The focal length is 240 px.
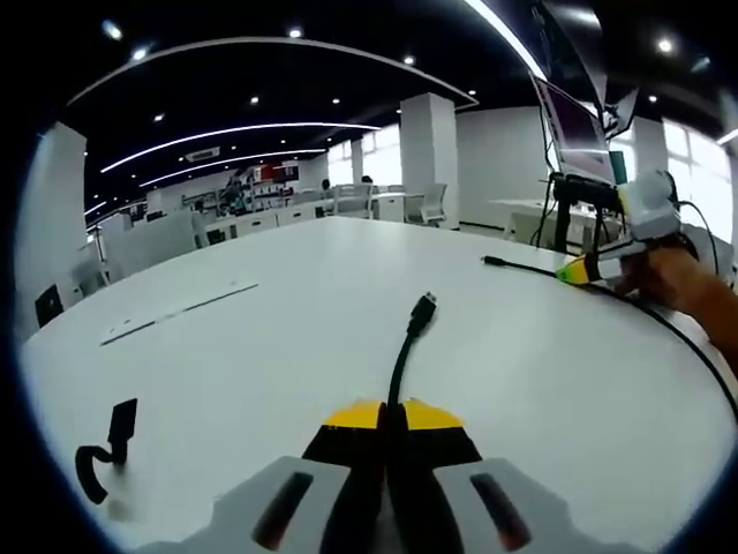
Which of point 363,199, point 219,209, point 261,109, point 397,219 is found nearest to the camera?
point 363,199

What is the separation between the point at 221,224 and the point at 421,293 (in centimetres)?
229.0

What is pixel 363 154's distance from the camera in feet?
18.874

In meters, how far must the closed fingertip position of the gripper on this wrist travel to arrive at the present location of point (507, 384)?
0.079

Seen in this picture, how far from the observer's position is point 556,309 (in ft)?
0.657

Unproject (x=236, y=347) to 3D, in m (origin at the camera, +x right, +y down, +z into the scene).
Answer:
(-0.128, 0.054, 0.176)

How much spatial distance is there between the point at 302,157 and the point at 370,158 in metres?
1.813

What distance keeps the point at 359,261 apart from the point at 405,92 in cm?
473.1

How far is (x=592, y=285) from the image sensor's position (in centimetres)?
24.2

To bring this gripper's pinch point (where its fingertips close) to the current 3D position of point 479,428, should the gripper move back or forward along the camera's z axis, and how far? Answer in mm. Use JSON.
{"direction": "back", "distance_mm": 21}

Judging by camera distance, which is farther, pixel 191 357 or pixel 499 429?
pixel 191 357

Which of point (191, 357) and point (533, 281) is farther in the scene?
point (533, 281)

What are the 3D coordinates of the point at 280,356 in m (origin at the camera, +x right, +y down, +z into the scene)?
(-0.081, 0.054, 0.169)

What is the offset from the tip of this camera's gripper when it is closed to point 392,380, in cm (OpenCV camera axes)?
(0.6, 0.6, 1.3)

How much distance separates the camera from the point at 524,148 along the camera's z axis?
11.492 ft

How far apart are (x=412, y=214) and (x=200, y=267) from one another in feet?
10.077

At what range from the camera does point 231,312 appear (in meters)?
0.238

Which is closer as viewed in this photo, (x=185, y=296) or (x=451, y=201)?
(x=185, y=296)

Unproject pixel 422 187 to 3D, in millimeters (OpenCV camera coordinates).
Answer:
(628, -1680, 3952)

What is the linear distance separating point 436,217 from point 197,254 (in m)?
3.126

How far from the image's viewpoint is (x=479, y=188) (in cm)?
457.4

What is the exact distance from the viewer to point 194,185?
177.90 inches

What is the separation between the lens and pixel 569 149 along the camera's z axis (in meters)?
0.332

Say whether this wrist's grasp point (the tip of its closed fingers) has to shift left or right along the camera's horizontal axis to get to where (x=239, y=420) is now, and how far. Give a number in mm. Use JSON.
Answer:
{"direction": "left", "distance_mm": 85}

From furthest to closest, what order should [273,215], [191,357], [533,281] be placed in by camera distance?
1. [273,215]
2. [533,281]
3. [191,357]

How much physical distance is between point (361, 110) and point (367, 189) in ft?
11.043

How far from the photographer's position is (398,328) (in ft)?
0.652
